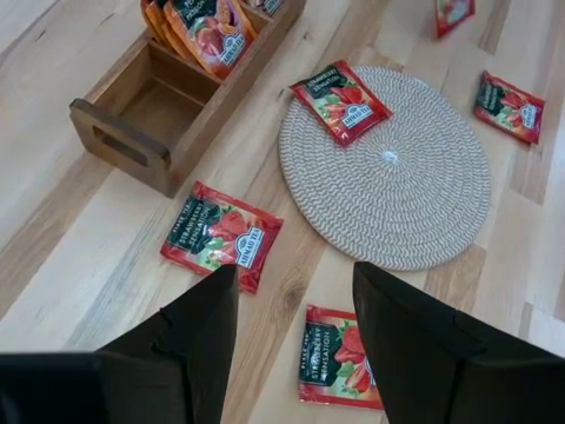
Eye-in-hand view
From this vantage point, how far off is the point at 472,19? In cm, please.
44.3 cm
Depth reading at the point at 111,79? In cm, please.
25.9 cm
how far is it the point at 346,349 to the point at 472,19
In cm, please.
39.6 cm
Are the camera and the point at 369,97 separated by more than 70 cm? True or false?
false
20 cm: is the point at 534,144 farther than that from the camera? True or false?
true
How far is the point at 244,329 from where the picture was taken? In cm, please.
27.2 cm
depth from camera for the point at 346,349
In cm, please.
28.1 cm
